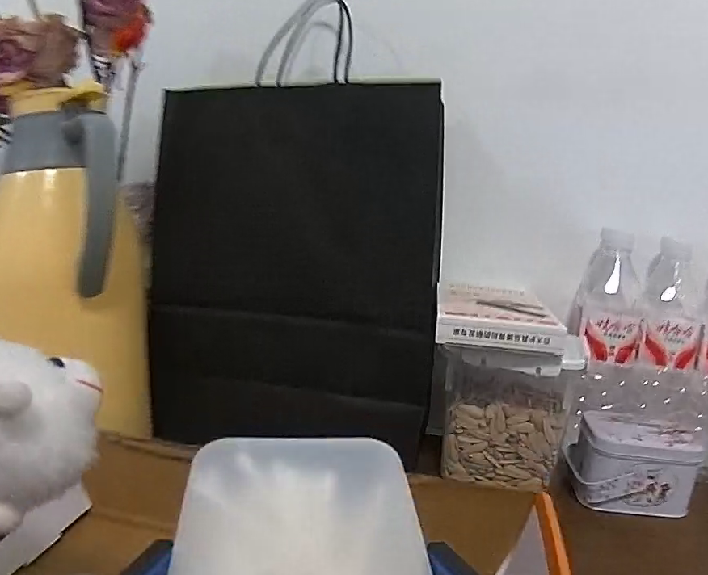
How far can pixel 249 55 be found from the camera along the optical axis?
1.952 ft

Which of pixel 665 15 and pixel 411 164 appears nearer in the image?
pixel 411 164

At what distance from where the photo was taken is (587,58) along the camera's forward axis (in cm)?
53.3

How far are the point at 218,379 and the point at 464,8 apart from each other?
0.432m

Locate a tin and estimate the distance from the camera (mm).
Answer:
(637, 476), 433 mm

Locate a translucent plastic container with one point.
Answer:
(297, 540)

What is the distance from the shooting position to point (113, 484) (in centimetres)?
37.4

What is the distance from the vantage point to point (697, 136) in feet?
1.702

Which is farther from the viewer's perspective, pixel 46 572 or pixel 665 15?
pixel 665 15

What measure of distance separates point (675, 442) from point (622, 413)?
0.070 m

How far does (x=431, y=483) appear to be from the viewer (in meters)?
0.332

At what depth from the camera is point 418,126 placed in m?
0.455

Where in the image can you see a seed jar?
[499,427]

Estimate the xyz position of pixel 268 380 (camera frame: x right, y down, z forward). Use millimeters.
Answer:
(-74, 80, 512)

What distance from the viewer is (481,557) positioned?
33.2 centimetres

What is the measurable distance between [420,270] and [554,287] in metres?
0.176

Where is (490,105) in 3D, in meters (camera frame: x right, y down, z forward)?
(0.132, -0.181, 0.559)

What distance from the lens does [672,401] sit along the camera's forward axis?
50.2cm

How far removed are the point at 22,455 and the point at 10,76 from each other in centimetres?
39.5

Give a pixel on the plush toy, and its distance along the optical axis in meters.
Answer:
[2, 427], 0.153 meters

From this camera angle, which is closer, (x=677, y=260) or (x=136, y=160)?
(x=677, y=260)

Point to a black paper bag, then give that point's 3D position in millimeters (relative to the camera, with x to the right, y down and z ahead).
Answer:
(297,266), at (-46, -18, 500)
